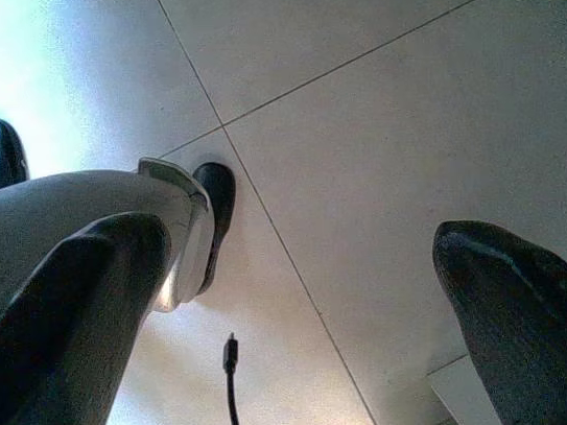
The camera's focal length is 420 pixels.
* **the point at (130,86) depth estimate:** 0.598 meters.
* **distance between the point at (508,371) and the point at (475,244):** 0.023 meters.
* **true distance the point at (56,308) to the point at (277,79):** 0.582 meters.
